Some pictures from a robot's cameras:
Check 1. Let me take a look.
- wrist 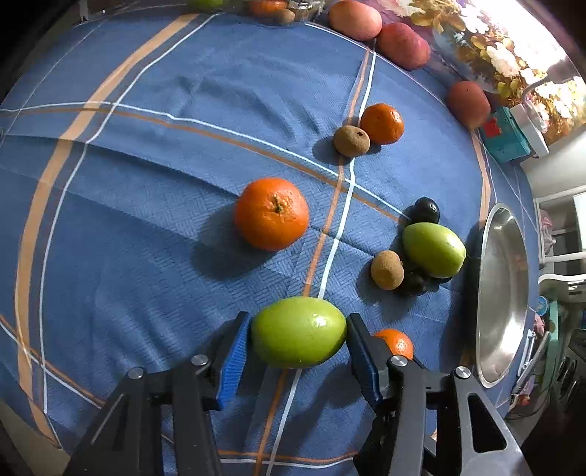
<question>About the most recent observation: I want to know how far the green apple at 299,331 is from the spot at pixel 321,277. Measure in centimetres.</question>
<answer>approx. 4.9 centimetres</answer>
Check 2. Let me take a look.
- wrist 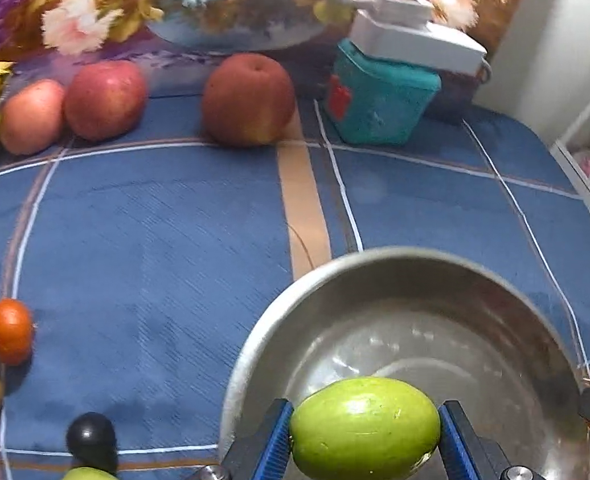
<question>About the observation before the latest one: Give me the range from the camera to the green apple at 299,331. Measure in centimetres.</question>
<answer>approx. 9.7 centimetres</answer>
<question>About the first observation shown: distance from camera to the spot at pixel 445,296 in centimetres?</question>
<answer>approx. 17.4 centimetres</answer>
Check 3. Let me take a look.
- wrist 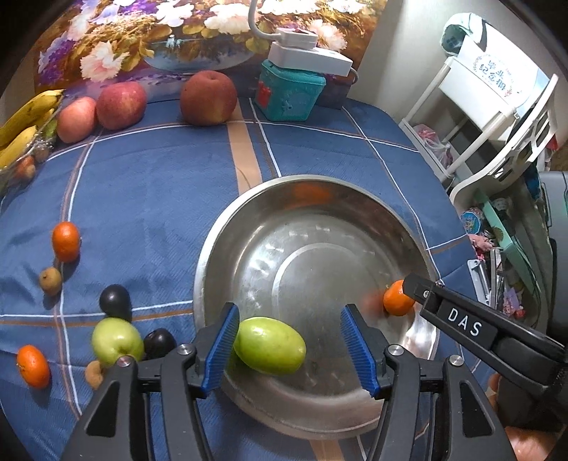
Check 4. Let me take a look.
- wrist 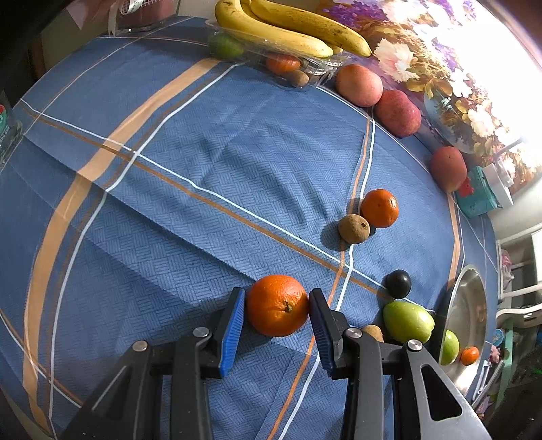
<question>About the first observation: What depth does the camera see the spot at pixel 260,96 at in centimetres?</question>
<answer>approx. 13.7 centimetres</answer>
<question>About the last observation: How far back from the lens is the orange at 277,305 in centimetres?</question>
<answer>approx. 10.9 centimetres</answer>
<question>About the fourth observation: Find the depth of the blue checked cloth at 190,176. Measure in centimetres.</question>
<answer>approx. 14.3 centimetres</answer>
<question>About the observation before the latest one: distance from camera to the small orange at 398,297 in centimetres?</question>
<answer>approx. 18.3 centimetres</answer>
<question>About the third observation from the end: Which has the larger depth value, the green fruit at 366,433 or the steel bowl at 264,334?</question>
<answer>the steel bowl</answer>
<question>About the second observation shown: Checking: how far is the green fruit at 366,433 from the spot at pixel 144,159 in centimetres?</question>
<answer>approx. 25.0 centimetres</answer>
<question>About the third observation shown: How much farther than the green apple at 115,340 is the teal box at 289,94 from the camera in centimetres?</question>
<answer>approx. 14.8 centimetres</answer>
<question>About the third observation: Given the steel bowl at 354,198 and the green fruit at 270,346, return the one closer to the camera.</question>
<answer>the green fruit</answer>
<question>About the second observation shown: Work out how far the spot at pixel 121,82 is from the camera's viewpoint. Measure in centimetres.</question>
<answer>approx. 24.3 centimetres</answer>
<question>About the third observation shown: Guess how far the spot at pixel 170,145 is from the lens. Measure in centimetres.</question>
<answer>approx. 20.5 centimetres</answer>
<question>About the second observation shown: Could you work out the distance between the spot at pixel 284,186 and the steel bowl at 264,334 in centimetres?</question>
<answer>approx. 12.8 centimetres</answer>
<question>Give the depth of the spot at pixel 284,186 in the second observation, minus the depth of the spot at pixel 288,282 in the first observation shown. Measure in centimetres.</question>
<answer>12.1 centimetres</answer>
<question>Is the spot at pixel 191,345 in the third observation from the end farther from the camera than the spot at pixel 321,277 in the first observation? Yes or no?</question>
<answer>yes</answer>
